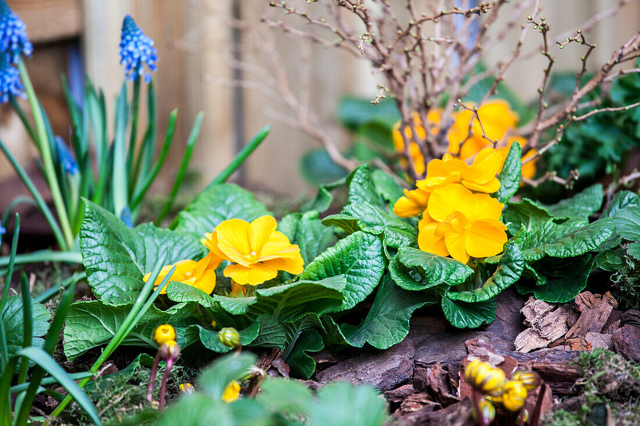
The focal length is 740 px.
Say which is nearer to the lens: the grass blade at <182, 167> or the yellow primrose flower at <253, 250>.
The yellow primrose flower is closer to the camera.

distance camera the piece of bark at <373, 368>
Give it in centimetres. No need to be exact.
I'd estimate 35 cm.

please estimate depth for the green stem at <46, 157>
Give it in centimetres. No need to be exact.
46 cm or so.

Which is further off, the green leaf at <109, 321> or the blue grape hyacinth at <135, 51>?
The blue grape hyacinth is farther.

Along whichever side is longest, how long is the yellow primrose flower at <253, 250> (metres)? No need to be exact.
Estimated 0.05 m.

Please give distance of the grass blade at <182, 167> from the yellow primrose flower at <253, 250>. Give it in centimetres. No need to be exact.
Around 14 cm.

